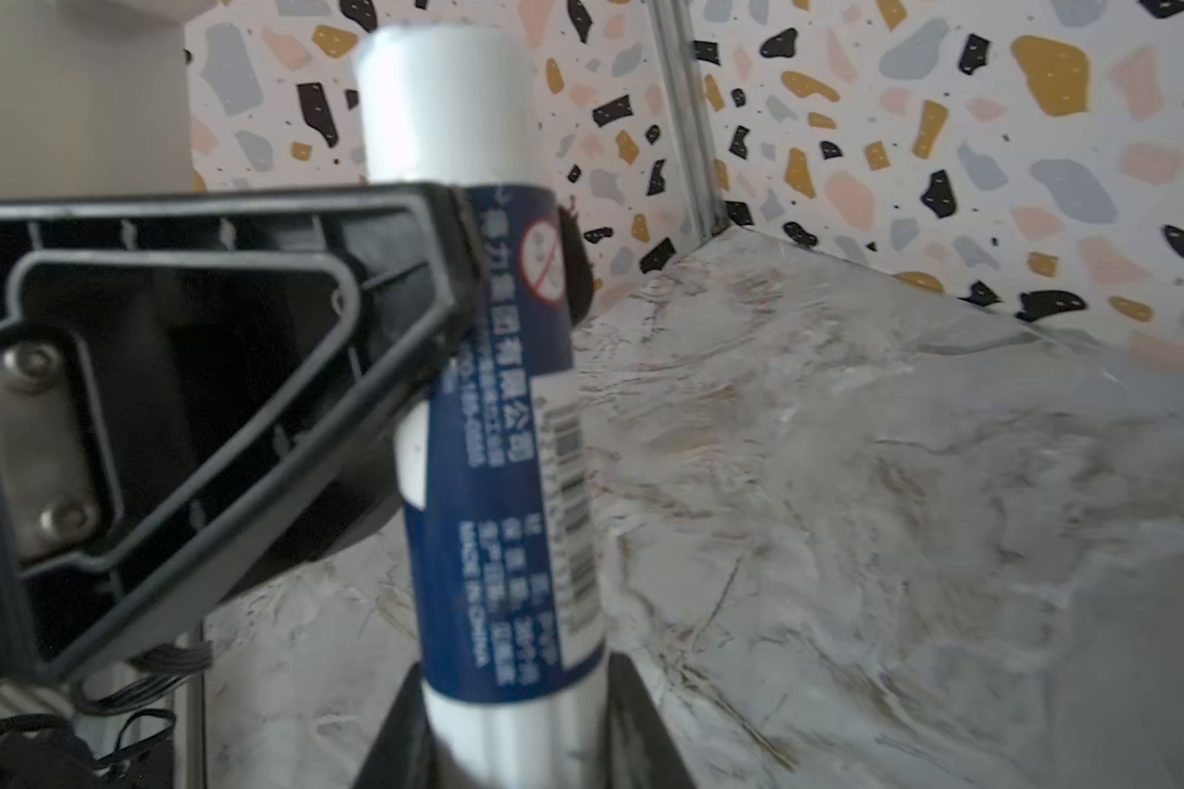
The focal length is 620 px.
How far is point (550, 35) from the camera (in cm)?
67.4
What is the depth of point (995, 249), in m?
0.527
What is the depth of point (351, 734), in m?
0.446
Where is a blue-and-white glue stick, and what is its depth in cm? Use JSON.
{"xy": [488, 443], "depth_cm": 7.2}
